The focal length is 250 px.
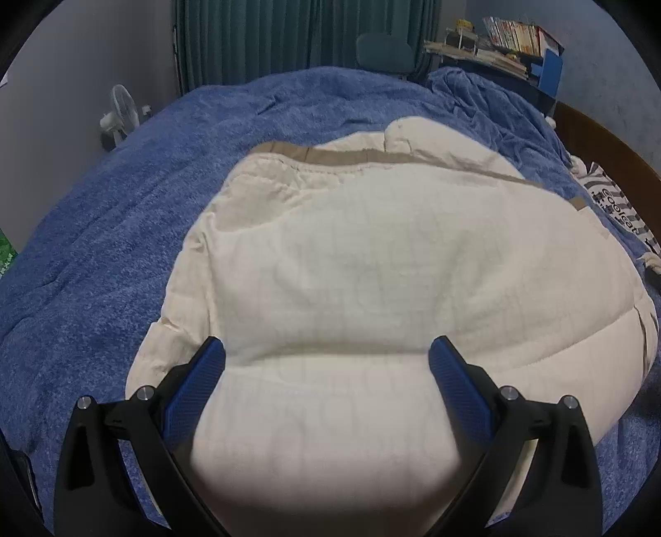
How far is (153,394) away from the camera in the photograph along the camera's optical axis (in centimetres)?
6.2

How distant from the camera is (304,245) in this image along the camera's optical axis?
13.6 cm

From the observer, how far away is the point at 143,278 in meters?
0.194

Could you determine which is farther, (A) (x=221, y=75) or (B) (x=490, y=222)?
(A) (x=221, y=75)

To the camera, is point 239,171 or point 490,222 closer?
point 490,222

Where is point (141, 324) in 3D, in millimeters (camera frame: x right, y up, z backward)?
(-140, -40, -150)

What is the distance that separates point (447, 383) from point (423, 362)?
0.023 m

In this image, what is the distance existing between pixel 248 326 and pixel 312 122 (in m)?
0.508

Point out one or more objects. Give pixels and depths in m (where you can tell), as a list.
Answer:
- blue blanket [103, 247]
- coat [372, 269]: 0.128 m

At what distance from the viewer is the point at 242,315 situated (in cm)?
12.0

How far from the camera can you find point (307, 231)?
142mm

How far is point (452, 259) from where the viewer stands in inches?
4.97

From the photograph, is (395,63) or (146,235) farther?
(395,63)

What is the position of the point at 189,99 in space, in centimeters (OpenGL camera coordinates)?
(-47.7, 58.6, -62.5)

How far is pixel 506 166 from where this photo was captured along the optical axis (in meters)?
0.260

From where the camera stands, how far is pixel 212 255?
13.5 centimetres

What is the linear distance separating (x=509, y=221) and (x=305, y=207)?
0.452ft

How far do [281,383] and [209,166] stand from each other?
1.194 feet
